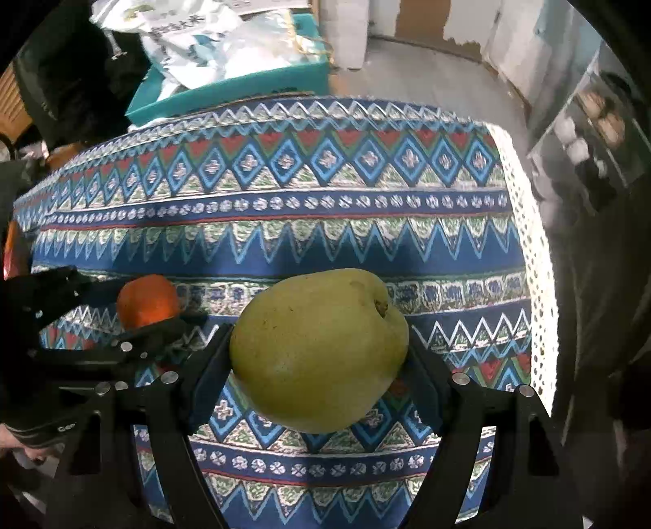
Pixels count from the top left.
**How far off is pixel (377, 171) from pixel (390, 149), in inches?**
1.1 inches.

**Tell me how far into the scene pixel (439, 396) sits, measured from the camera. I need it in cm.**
6.5 centimetres.

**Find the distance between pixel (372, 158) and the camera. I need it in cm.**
20.4 centimetres.

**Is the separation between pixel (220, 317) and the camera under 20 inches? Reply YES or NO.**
YES.

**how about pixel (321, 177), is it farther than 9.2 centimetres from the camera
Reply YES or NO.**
YES.

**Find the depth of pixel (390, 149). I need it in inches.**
8.0 inches.

